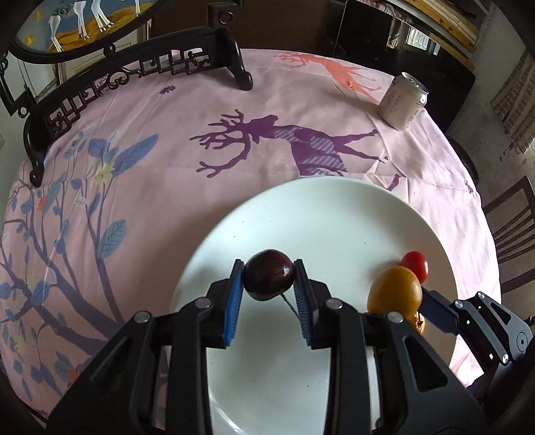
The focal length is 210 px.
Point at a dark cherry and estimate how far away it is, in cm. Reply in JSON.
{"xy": [268, 279], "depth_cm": 10.3}
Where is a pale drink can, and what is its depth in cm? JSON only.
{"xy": [403, 102], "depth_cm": 22.9}
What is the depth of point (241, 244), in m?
0.142
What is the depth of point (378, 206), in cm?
16.8
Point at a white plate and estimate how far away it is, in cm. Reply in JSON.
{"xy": [301, 207], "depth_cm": 16.0}
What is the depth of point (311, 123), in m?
0.238
